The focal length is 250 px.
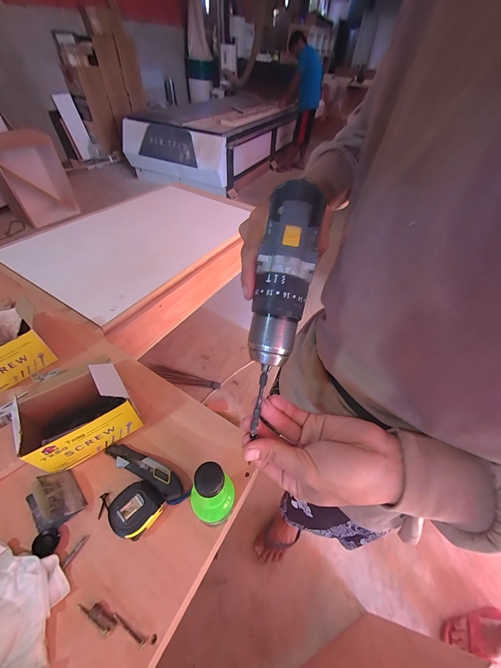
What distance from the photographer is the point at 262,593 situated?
891 millimetres

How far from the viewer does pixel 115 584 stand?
0.34 metres

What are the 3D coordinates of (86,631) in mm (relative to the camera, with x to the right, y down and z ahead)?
(-204, 371, 310)

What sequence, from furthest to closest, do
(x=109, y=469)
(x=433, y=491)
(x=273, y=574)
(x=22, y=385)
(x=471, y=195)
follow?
(x=273, y=574), (x=22, y=385), (x=109, y=469), (x=433, y=491), (x=471, y=195)

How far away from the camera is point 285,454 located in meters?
0.23

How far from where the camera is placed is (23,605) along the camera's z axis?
1.024 ft

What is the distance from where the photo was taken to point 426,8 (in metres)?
0.19

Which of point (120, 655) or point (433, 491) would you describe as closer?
point (433, 491)

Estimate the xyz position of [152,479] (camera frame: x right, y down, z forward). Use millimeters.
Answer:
(-159, 237, 405)

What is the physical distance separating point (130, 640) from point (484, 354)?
1.609 ft

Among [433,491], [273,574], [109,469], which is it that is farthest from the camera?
[273,574]

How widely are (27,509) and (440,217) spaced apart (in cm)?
62.7

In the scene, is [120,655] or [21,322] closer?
[120,655]

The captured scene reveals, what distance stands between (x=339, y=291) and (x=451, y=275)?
0.383 feet

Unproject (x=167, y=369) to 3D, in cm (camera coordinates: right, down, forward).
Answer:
(-49.4, 21.2, 147.6)

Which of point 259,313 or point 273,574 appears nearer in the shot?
point 259,313

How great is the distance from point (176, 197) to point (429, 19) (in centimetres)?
138.3

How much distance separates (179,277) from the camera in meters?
0.82

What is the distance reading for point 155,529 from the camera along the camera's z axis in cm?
37.6

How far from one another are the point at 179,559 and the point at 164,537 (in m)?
0.04

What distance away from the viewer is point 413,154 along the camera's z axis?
0.601ft

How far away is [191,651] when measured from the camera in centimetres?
78.8

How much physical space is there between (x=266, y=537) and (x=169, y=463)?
794 mm
